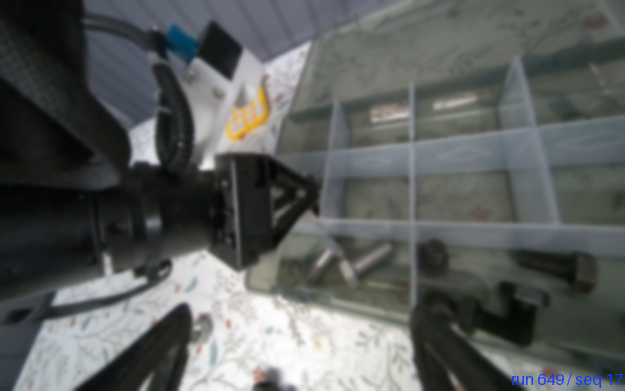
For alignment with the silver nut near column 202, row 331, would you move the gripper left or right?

left

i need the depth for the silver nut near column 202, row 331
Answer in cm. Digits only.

25.8

